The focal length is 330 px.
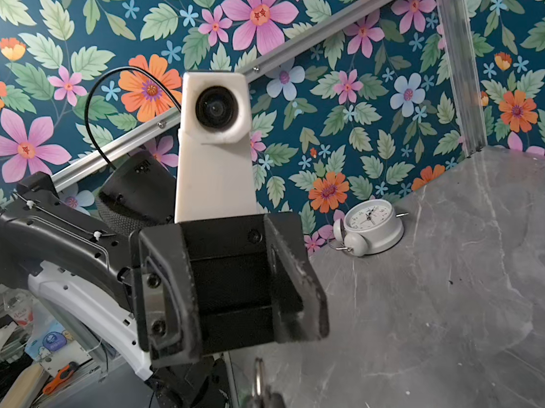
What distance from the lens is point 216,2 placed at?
639mm

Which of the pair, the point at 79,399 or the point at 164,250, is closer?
the point at 164,250

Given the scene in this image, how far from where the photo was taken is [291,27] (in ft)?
2.251

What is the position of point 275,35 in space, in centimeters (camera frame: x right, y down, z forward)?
(0.6, -31.7, 68.1)

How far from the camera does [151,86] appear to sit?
0.646 metres

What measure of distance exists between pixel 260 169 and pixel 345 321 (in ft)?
1.188

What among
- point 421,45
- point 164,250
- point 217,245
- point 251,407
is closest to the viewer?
point 251,407

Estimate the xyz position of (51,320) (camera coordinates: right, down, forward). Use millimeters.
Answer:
(-520, 258, 741)

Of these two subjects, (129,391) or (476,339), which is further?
(129,391)

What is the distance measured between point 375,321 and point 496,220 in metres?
0.279

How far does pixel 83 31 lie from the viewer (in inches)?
23.39

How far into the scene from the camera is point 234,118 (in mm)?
183

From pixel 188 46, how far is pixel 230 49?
0.267 feet

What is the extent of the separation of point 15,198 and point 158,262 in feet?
1.060

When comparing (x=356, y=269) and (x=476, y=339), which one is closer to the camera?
(x=476, y=339)

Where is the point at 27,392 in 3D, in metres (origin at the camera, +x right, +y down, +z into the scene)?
(-0.572, 0.413, 0.724)

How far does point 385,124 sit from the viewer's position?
79.7 cm

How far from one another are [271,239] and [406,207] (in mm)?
640

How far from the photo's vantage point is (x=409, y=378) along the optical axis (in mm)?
424

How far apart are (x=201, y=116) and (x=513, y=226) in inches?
23.07

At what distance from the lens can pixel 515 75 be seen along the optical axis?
0.689 metres

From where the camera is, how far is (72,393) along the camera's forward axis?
27.31 inches

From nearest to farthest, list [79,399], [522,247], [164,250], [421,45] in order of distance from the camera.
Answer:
[164,250] < [522,247] < [79,399] < [421,45]
